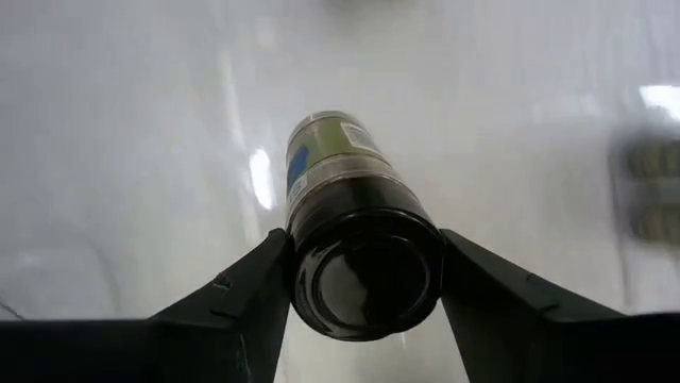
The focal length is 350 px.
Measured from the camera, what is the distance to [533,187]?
30.0 centimetres

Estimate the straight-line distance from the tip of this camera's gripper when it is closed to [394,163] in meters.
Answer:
0.193

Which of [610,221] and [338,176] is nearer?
[338,176]

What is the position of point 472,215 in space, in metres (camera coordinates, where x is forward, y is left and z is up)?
(0.297, -0.116, -0.021)

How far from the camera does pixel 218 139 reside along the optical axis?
291 millimetres

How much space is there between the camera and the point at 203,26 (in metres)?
0.281

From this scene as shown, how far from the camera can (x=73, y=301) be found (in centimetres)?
28.1

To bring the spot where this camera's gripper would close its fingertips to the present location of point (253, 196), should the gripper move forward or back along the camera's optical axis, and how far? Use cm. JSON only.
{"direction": "forward", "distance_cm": 18.3}

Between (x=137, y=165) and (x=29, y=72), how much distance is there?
11.7cm

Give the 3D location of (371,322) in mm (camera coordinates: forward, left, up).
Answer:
(100, -10, -38)

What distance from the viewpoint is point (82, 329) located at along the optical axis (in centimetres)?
3.6

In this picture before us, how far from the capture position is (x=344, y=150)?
0.417 feet

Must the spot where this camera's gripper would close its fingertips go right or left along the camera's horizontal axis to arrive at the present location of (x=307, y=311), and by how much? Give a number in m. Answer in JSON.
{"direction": "left", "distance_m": 0.019}

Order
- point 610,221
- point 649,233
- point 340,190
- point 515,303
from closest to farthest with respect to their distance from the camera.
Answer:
1. point 515,303
2. point 340,190
3. point 649,233
4. point 610,221

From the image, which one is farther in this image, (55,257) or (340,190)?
(55,257)

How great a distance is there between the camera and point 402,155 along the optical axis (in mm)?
294

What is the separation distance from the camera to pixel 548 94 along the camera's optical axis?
0.301 meters

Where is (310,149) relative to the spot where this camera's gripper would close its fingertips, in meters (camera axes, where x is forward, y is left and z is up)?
(0.027, 0.021, 0.035)

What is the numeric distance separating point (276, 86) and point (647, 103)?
0.326m

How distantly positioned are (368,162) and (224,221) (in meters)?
0.204

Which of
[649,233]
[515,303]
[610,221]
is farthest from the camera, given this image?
[610,221]

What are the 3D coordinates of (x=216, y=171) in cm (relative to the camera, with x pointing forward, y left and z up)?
(29.1, 10.2, 1.6)

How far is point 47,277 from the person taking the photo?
0.282 metres

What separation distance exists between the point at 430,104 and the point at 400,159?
2.10 inches

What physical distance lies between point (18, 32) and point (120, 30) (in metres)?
0.078

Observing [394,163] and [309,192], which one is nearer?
[309,192]
